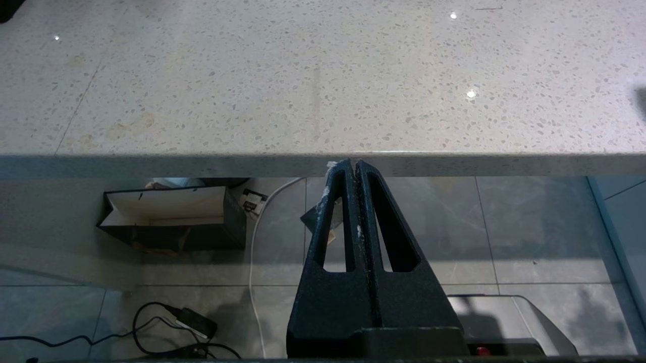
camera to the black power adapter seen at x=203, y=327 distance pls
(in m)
In this image, the depth of the black power adapter seen at x=203, y=327 is roughly 0.935 metres.
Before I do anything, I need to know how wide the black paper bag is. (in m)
The black paper bag is approximately 0.171 metres in width.
